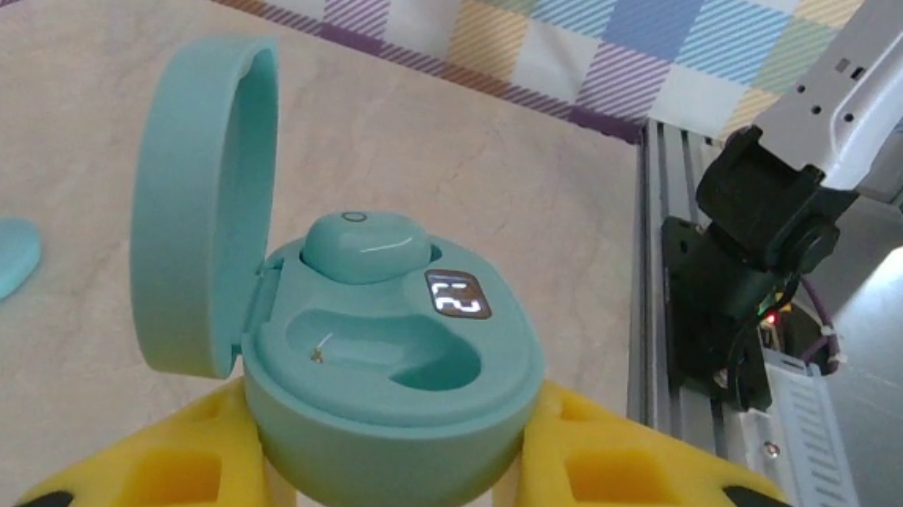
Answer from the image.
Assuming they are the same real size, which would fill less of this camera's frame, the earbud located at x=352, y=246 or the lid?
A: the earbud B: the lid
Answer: A
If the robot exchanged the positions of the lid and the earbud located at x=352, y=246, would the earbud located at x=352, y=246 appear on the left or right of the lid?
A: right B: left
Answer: B
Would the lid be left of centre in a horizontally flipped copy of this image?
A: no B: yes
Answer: A
